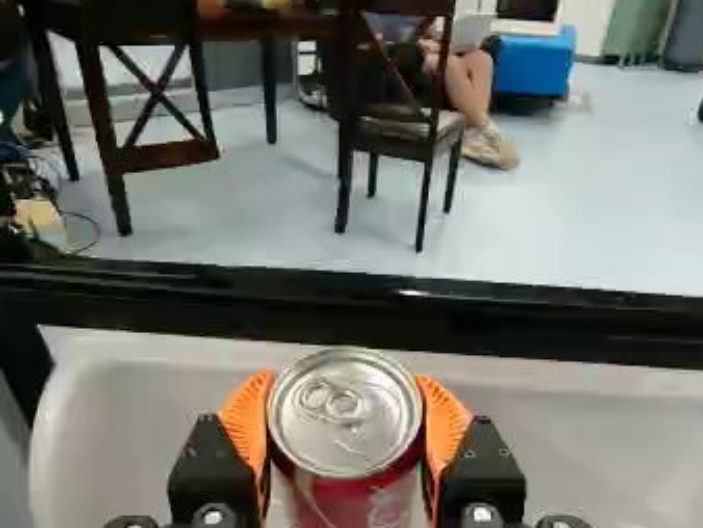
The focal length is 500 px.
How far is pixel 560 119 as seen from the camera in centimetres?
398.6

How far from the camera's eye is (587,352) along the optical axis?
0.246 meters

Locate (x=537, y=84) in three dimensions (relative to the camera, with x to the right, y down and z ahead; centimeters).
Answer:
(141.3, -135.1, 391.0)

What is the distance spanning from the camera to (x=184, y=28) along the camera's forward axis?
1767 millimetres

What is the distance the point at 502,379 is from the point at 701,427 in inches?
4.91

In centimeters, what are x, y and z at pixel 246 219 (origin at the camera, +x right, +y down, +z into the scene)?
(-45.2, -18.6, 217.2)

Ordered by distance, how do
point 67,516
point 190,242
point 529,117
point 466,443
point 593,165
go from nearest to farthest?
point 466,443, point 67,516, point 190,242, point 593,165, point 529,117

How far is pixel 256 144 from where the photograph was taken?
10.125ft

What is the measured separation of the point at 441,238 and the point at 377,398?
1.981 m

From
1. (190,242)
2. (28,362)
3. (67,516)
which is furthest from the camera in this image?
(190,242)

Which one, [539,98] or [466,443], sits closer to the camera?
[466,443]

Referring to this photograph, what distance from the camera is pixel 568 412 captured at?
10.48 inches

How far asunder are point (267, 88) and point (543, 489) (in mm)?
3004

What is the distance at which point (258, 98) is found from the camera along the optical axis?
388.6 cm

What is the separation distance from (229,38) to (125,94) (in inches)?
63.23

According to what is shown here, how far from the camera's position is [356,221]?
220.3cm

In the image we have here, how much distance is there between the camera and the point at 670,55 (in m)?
6.576

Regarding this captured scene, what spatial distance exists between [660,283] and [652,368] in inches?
75.37

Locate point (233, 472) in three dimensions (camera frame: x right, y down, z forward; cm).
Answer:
(-3.1, 5.5, 12.7)

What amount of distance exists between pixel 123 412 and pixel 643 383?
27.5 cm

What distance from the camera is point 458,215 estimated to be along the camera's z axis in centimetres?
231.3

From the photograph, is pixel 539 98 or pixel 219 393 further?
pixel 539 98

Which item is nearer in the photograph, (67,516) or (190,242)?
(67,516)
